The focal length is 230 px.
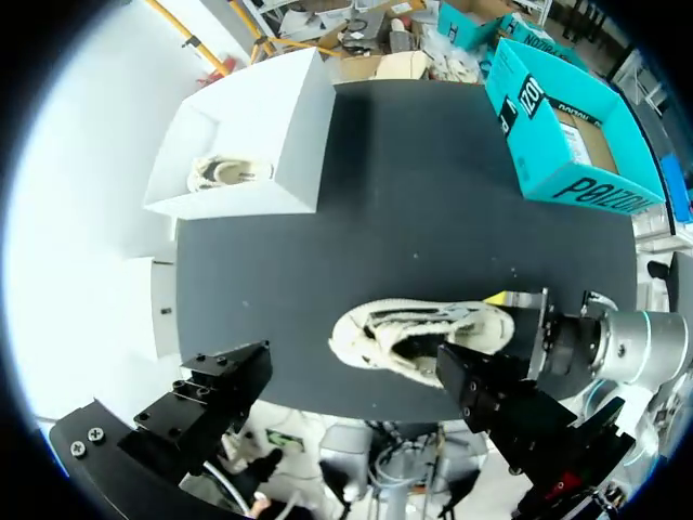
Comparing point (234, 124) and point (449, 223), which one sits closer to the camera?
point (449, 223)

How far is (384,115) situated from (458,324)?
0.384m

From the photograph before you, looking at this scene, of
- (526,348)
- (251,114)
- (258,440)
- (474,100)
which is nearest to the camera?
(526,348)

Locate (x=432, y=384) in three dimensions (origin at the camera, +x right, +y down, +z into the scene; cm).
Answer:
(9.5, 14.0, 23.6)

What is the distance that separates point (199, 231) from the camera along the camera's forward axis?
0.444 meters

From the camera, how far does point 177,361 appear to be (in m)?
1.116

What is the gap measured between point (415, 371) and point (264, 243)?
32.9cm

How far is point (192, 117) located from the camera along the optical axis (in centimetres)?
38.7

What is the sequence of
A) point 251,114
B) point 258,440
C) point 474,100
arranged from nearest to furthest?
point 474,100 < point 251,114 < point 258,440

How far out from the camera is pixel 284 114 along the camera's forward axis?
1.359ft

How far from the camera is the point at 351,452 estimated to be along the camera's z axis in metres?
0.763

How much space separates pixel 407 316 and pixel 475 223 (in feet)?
0.622

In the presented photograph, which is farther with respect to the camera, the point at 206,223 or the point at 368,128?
the point at 206,223

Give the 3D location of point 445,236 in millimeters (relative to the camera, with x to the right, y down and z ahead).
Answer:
(145, -47, 337)

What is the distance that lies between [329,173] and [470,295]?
0.313 m

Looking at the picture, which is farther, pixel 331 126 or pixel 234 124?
pixel 234 124

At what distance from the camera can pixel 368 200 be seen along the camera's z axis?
36.6 centimetres

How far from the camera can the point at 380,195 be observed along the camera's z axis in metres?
0.362

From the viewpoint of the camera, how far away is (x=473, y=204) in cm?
32.9

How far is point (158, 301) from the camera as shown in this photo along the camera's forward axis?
2.359ft

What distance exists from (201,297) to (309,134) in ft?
1.331

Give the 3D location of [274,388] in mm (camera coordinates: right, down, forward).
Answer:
(-153, 237, 382)

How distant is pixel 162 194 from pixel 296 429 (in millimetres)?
1412
